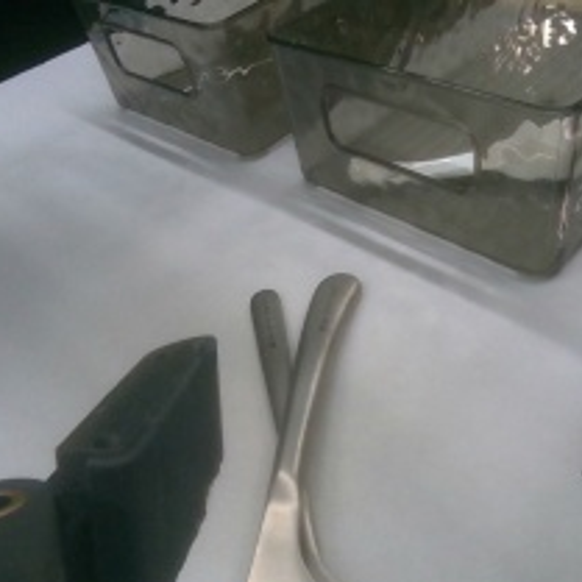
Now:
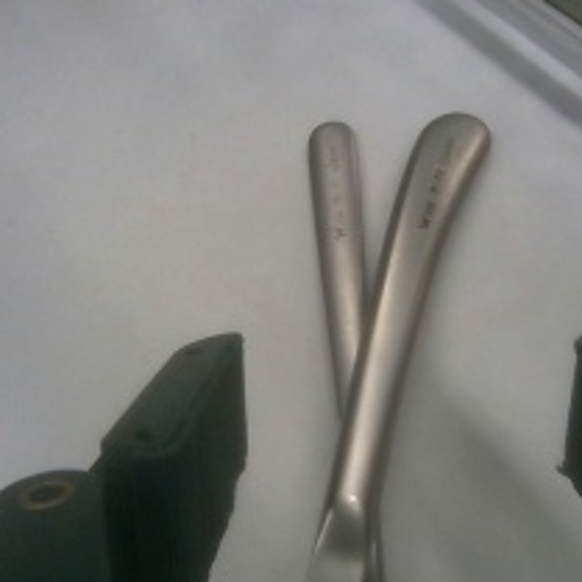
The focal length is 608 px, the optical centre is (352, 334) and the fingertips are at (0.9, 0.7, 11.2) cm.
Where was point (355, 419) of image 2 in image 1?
[287, 430]
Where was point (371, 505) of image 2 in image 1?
[301, 481]
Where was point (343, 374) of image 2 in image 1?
[280, 415]
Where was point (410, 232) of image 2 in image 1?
[314, 332]
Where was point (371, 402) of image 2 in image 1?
[300, 417]
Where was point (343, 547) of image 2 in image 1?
[282, 498]
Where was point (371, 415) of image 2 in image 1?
[300, 425]
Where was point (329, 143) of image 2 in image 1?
[263, 300]
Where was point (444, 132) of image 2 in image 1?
[331, 282]
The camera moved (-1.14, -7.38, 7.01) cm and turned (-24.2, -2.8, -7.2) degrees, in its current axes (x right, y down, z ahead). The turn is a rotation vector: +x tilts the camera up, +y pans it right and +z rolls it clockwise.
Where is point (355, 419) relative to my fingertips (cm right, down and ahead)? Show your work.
Match in image 1: (287, 430)
Lens distortion: small
Corrected for the turn = (287, 430) rotated by (24.2, 2.8, 7.2) degrees = (321, 162)
Shift in y = 162 - 419 = -257 px
Pixels from centre = 162 - 334 = -172 px
Depth = (focal length × move down - pixels from centre × move ahead) / shift = (608 × (-7.38) - (-172) × 7.01) / (-257) = (-4487.04 - (-1205.72)) / (-257) = -3281.32 / (-257) = 12.8 cm
Right of the camera = (x - centre x) × depth / focal length = (355 - 352) × 12.8 / 608 = 0.1 cm
Down from the camera = (y - centre y) × depth / focal length = (419 - 334) × 12.8 / 608 = 1.8 cm
Offset = (right, down, depth) - fingertips = (0.1, 1.8, 12.8) - (0.9, 0.7, 11.2) = (-0.8, 1.1, 1.6) cm
Between the fingers? maybe
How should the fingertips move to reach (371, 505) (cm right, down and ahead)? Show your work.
Match in image 1: (301, 481)
Lens distortion: small
Corrected for the turn = (301, 481) rotated by (24.2, 2.8, 7.2) degrees = (330, 215)
Shift in y = 215 - 505 = -290 px
Pixels from centre = 215 - 334 = -119 px
Depth = (focal length × move down - pixels from centre × move ahead) / shift = (608 × (-7.38) - (-119) × 7.01) / (-290) = (-4487.04 - (-834.19)) / (-290) = -3652.85 / (-290) = 12.6 cm
Right of the camera = (x - centre x) × depth / focal length = (371 - 352) × 12.6 / 608 = 0.4 cm
Down from the camera = (y - centre y) × depth / focal length = (505 - 334) × 12.6 / 608 = 3.5 cm
Offset = (right, down, depth) - fingertips = (0.4, 3.5, 12.6) - (0.9, 0.7, 11.2) = (-0.5, 2.8, 1.4) cm
Between the fingers? no
